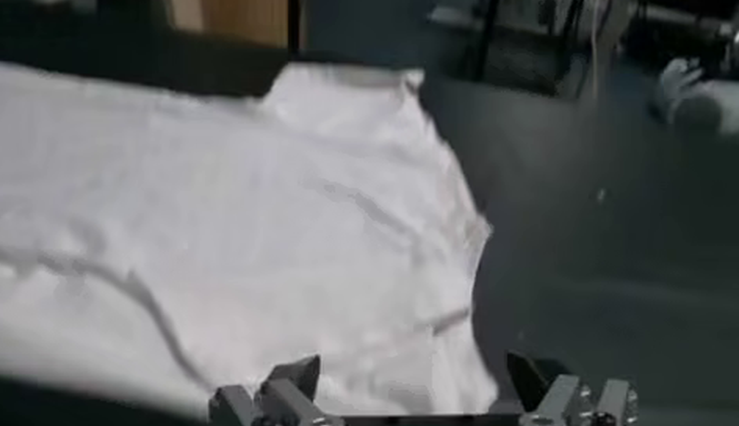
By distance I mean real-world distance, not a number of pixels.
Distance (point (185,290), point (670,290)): 37.5 centimeters
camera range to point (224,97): 59.6 centimeters
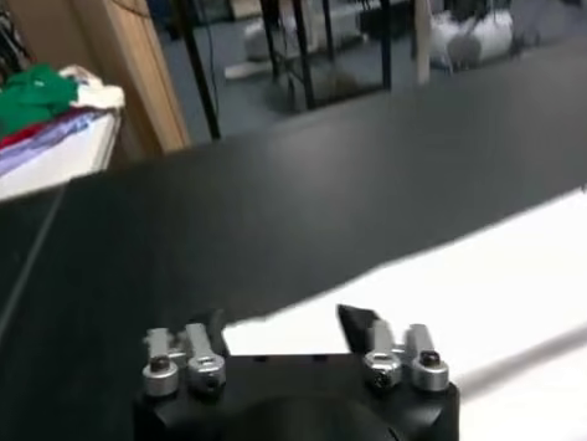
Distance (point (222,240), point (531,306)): 27.9 centimeters
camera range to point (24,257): 45.9 centimeters
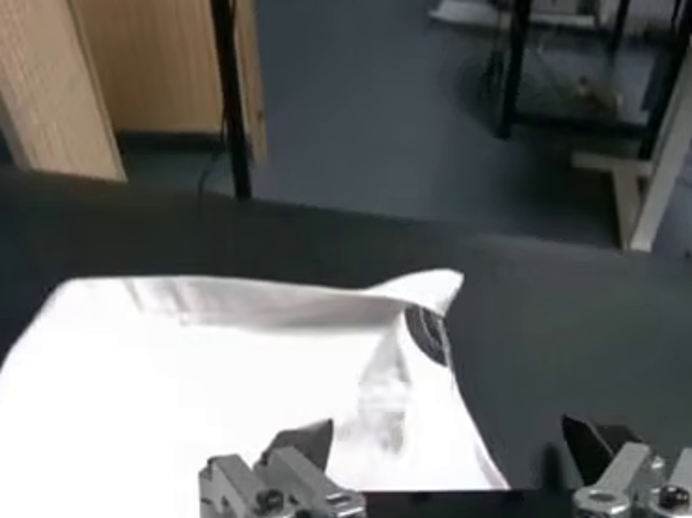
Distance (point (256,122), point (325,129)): 34.6 centimeters
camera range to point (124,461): 21.9 centimeters
